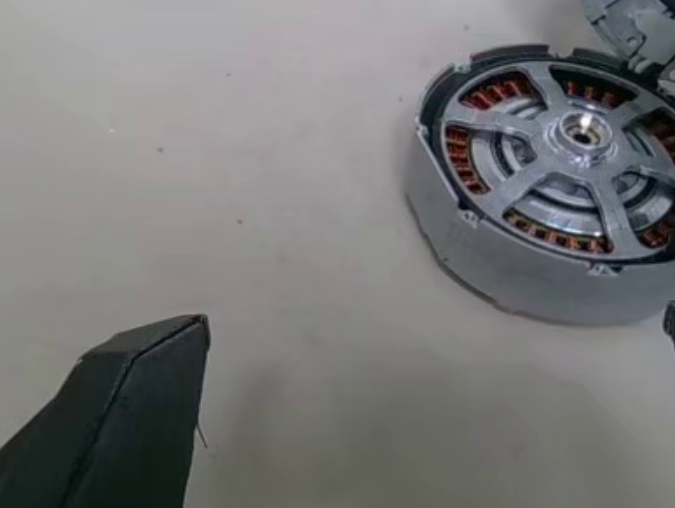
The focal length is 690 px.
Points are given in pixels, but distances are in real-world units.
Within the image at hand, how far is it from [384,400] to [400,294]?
0.033m

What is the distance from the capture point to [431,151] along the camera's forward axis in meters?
0.186

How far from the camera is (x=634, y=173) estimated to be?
0.622ft

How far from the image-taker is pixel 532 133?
0.630 ft

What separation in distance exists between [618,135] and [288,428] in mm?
124

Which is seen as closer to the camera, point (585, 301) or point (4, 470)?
point (4, 470)

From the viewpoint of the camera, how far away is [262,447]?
0.492ft

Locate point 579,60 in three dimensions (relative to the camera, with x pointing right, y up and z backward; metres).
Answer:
(0.076, 0.061, -0.213)

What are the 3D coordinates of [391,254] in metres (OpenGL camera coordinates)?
(0.015, 0.000, -0.191)

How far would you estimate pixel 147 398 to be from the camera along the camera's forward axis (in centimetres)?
7.9

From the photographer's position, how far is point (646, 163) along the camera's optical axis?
19.0cm

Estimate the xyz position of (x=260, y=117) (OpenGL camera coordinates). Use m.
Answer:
(-0.024, 0.042, -0.215)

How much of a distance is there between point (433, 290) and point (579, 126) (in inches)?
2.55

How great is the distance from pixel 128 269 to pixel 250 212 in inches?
1.43

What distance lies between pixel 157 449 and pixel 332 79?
0.171 meters

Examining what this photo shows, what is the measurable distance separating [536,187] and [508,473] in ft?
0.245

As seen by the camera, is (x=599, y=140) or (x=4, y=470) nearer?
(x=4, y=470)

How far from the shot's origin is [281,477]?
146 millimetres

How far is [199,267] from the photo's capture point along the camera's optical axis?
0.179 m

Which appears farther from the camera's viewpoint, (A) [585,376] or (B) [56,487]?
(A) [585,376]

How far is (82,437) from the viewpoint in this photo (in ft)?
0.220
